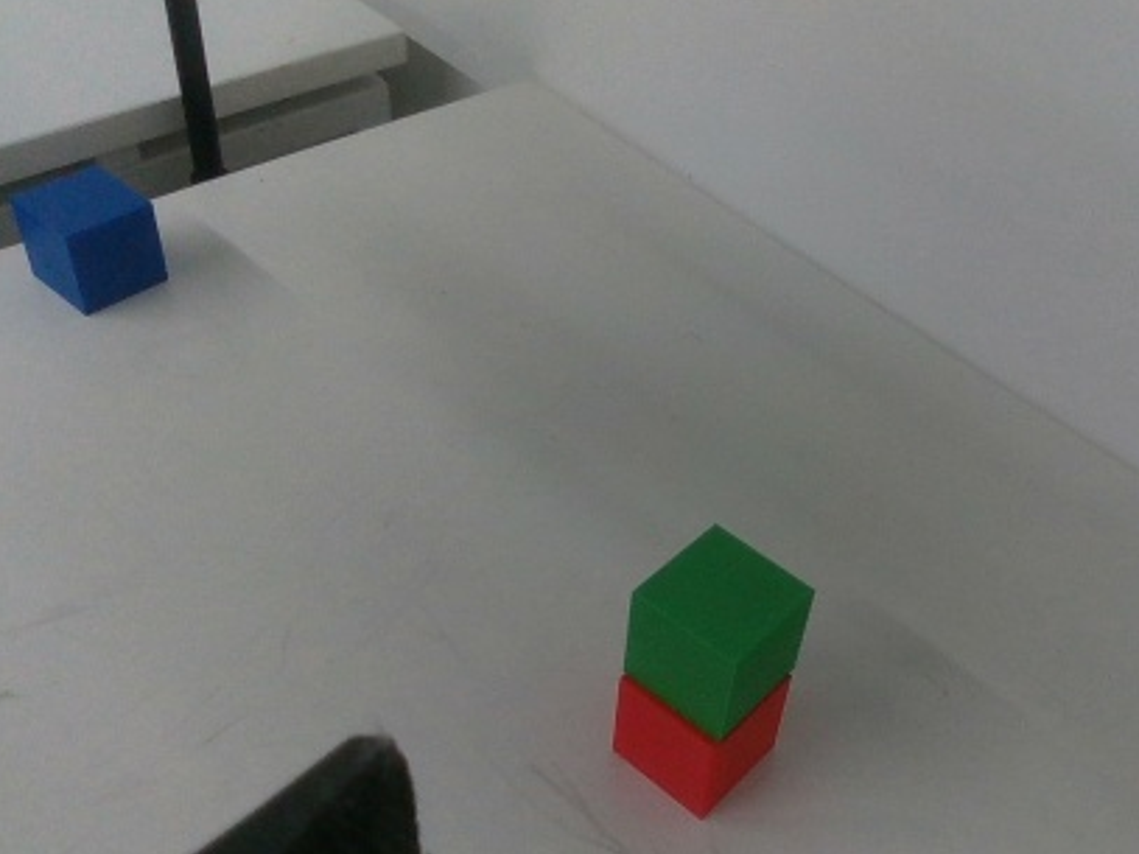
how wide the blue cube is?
3.0 inches
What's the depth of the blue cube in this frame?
26.7 inches
